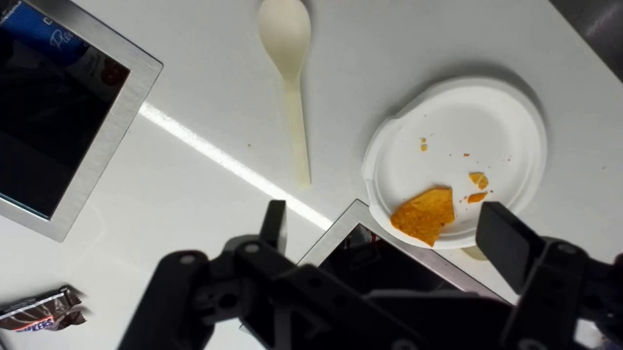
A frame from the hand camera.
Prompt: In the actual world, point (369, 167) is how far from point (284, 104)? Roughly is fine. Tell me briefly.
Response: About 83 mm apart.

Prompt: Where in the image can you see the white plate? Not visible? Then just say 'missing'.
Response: (467, 121)

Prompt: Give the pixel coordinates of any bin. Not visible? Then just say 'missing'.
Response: (338, 233)

